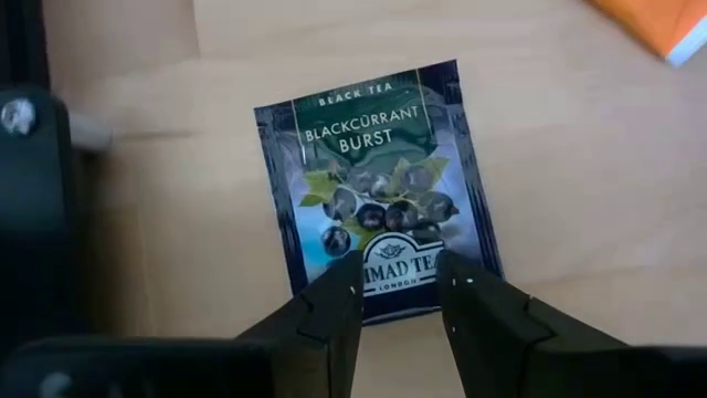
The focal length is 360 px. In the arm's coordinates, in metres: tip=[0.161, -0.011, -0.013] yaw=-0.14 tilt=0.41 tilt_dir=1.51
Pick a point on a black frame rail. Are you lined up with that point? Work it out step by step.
Black frame rail: at (32, 166)
Spot straight below the gripper: (389, 265)
Gap right in the image ≈ -0.100 m
Gap up in the image ≈ 0.028 m
Image right, in the arm's axes = (cos(yaw), sin(yaw)) = (cos(-0.14), sin(-0.14)) = (0.990, -0.140)
Image up, in the arm's axes = (-sin(yaw), cos(yaw)) = (0.140, 0.990)
Move = gap right · image right + gap up · image up = -0.100 · (0.990, -0.140) + 0.028 · (0.140, 0.990) = (-0.095, 0.042) m
Goal = tip + move = (0.161, -0.011) + (-0.095, 0.042) = (0.066, 0.031) m
Length of the move = √((-0.095)² + 0.042²) = 0.104 m
Lined up (within 0.02 m)? 0.104 ≥ 0.02, so no
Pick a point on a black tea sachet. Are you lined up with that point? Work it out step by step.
Black tea sachet: at (376, 176)
Spot straight below the gripper: (389, 265)
Gap right in the image ≈ -0.004 m
Gap up in the image ≈ 0.028 m
Image right, in the arm's axes = (cos(yaw), sin(yaw)) = (cos(-0.14), sin(-0.14)) = (0.990, -0.140)
Image up, in the arm's axes = (-sin(yaw), cos(yaw)) = (0.140, 0.990)
Move = gap right · image right + gap up · image up = -0.004 · (0.990, -0.140) + 0.028 · (0.140, 0.990) = (0.000, 0.028) m
Goal = tip + move = (0.161, -0.011) + (0.000, 0.028) = (0.161, 0.017) m
Length of the move = √(0.000² + 0.028²) = 0.028 m
Lined up (within 0.02 m)? 0.028 ≥ 0.02, so no
